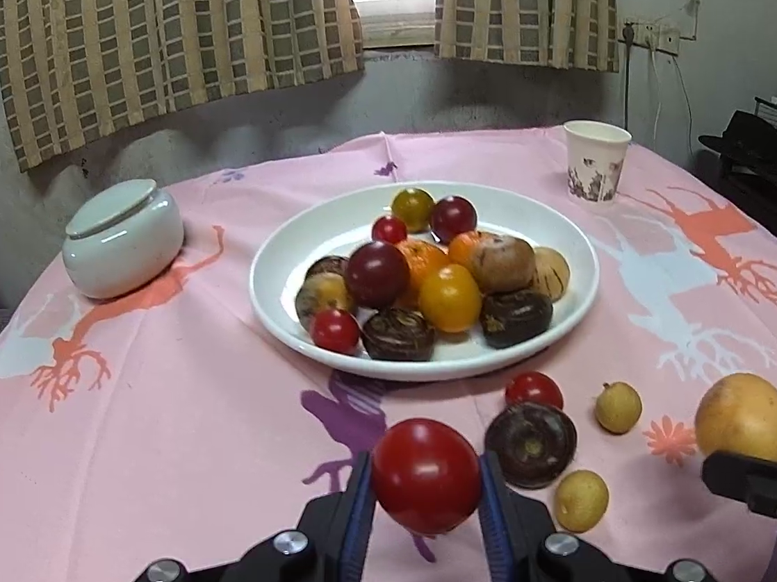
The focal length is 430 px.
Operator: Of the red tomato at (426, 475) or the paper cup, which would a left-moving sweep hit last?
Robot: the red tomato
Operator: If the camera fired its flash, would the lidded white jar catch more of that light than the dark purple ribbed fruit at (530, 445)?
Robot: no
Operator: An arrow drawn on the photo from the red tomato at (426, 475) to the lidded white jar points which way horizontally, left or right?
Robot: left
Operator: For the paper cup to come late in a sideways sweep across the picture, which side should the sweep start on, left or right?
Robot: left
Operator: If the camera were level and pointing due south, would the lidded white jar be toward the east or west?
Robot: east
Operator: To photograph it on a seamless paper sweep, which of the red tomato at (426, 475) or the paper cup would need the longer sheet?
Robot: the paper cup
